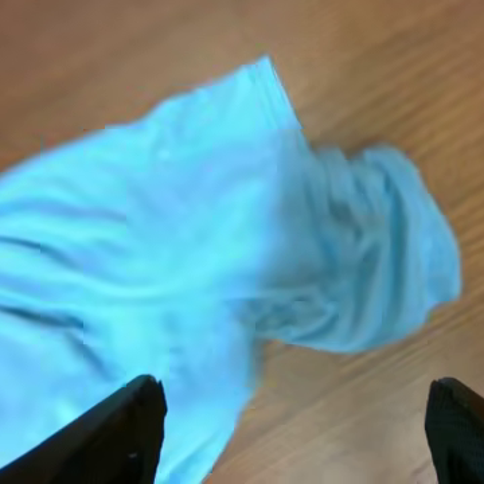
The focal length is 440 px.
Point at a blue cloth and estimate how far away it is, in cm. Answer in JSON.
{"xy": [186, 239], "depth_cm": 30.9}
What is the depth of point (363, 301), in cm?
31.5
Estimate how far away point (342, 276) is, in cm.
31.3
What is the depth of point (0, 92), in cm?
29.6
